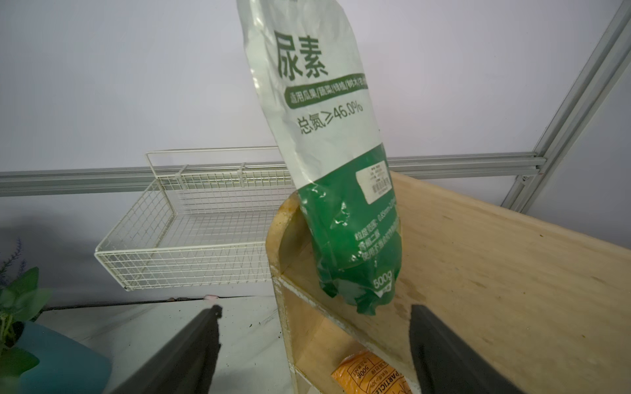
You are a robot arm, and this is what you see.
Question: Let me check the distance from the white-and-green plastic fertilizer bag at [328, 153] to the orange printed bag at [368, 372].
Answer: 27.9 cm

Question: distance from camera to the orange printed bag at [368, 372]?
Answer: 27.3 cm

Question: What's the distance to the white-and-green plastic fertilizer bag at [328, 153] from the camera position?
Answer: 12.6 cm

